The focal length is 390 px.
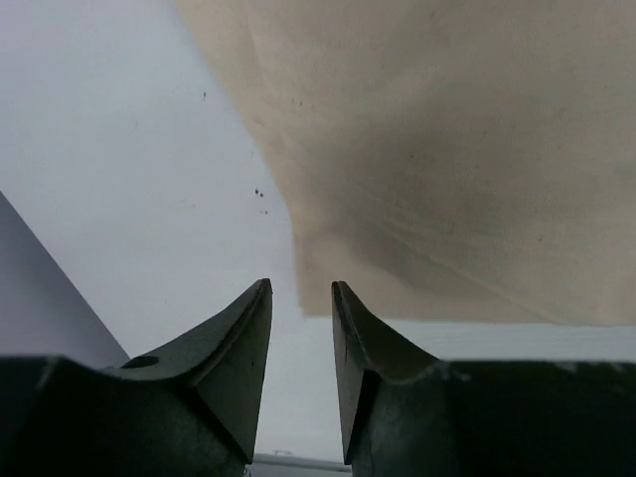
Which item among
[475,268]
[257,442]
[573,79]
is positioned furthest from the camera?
[475,268]

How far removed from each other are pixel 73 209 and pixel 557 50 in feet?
0.858

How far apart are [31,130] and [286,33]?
0.541ft

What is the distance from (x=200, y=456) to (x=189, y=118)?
0.512 feet

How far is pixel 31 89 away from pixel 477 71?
0.217 metres

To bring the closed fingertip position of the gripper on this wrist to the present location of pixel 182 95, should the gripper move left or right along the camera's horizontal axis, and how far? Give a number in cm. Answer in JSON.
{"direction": "left", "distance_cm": 5.6}

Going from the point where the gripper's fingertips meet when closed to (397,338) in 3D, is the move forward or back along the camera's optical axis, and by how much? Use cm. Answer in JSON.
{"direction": "back", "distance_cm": 6.0}

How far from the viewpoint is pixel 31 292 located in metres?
0.295

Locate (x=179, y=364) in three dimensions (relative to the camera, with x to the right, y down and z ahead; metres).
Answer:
(-0.025, 0.022, 0.071)

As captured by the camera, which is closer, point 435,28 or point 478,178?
point 435,28

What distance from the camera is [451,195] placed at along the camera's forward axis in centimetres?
16.2

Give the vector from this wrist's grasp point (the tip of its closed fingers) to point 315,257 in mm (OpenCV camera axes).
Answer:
(5, -9, 53)

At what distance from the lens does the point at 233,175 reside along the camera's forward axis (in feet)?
0.627

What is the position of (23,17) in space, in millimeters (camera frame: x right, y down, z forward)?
(-136, -105, 181)

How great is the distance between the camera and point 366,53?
0.473 ft

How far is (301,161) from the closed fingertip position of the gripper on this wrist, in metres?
0.060

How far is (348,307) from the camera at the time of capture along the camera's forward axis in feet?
0.364

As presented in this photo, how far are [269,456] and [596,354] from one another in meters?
0.268

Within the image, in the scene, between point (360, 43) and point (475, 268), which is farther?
point (475, 268)

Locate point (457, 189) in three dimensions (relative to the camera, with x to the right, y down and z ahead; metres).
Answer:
(0.058, -0.022, 0.160)

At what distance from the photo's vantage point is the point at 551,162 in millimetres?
144

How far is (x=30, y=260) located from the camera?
29.2 cm

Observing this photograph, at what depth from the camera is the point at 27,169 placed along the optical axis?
0.772 ft

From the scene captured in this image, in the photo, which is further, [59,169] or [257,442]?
[59,169]

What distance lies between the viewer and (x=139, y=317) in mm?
283

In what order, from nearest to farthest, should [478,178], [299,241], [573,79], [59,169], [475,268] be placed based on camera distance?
1. [573,79]
2. [478,178]
3. [475,268]
4. [299,241]
5. [59,169]

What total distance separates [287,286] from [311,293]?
0.014 m
